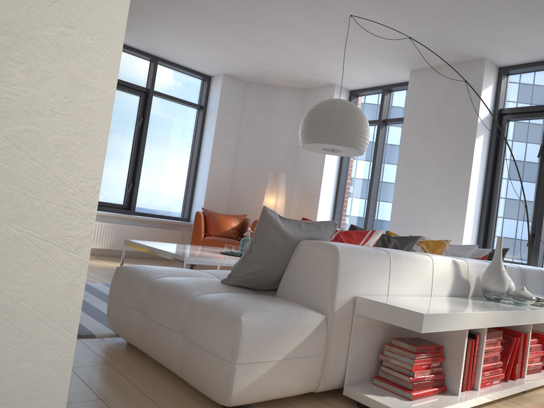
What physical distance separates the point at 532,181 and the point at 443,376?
12.5 feet

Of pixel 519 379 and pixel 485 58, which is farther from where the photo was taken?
pixel 485 58

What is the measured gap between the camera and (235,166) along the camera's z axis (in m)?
7.66

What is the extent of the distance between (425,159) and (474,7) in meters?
1.95

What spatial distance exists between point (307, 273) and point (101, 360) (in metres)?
1.09

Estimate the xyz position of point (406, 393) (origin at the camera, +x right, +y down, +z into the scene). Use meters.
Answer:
(0.61, 0.86, 2.14)

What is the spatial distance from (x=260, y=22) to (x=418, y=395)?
4.39 meters

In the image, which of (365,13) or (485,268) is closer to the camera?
(485,268)

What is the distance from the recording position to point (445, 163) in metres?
5.61

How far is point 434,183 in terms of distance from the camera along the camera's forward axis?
5683 mm

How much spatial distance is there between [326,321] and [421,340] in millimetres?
564

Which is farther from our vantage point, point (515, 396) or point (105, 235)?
point (105, 235)

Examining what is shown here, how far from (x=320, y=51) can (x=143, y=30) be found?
2293 mm

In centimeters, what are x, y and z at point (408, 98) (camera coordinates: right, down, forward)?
(178, -137, 612)

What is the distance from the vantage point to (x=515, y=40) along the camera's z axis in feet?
16.0

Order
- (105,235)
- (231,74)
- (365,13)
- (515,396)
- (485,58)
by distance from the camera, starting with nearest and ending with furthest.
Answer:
(515,396) < (365,13) < (485,58) < (105,235) < (231,74)

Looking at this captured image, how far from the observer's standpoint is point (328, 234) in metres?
2.48

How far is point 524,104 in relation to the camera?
5.46m

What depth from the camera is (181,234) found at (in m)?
7.17

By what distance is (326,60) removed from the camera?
6219 millimetres

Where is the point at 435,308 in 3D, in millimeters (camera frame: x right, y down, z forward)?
(748, 478, 2158)

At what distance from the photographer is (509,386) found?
258 centimetres

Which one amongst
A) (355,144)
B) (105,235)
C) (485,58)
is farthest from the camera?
(105,235)
